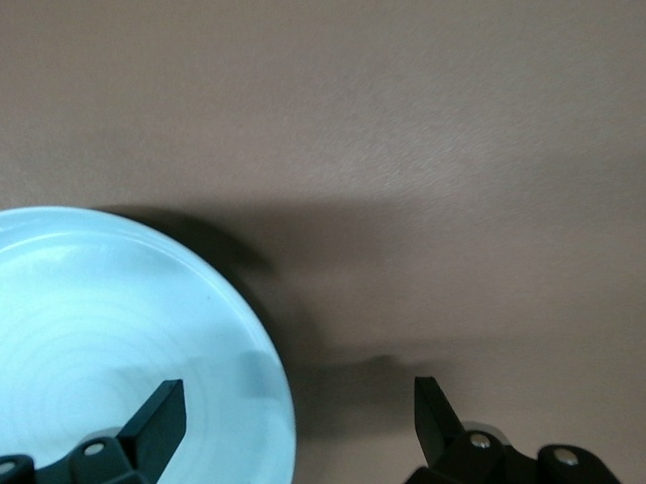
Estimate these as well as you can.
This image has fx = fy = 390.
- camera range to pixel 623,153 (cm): 16
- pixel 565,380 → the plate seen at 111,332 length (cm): 20
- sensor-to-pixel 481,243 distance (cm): 16
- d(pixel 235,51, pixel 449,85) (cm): 9
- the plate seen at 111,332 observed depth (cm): 17
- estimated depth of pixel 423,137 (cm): 16
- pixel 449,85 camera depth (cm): 15
